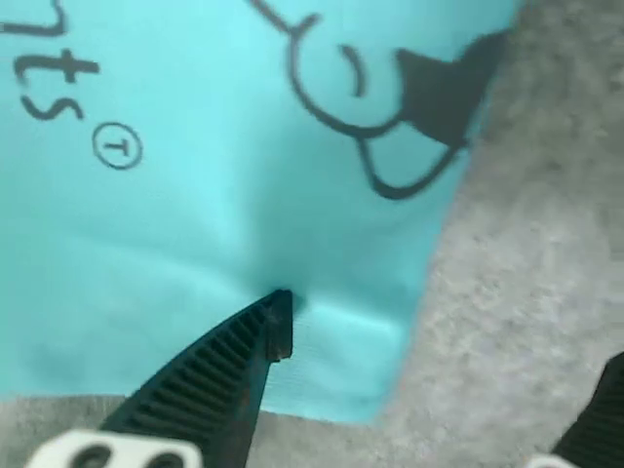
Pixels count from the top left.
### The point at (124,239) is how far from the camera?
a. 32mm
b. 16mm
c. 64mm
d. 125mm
d

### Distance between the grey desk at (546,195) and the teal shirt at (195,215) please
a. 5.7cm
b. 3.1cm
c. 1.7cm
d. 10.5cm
d

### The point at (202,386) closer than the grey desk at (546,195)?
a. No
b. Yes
b

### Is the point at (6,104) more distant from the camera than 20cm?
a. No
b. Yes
a

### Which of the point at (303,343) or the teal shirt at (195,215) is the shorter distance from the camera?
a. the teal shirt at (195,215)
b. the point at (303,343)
a

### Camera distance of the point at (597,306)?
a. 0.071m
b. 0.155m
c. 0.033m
b

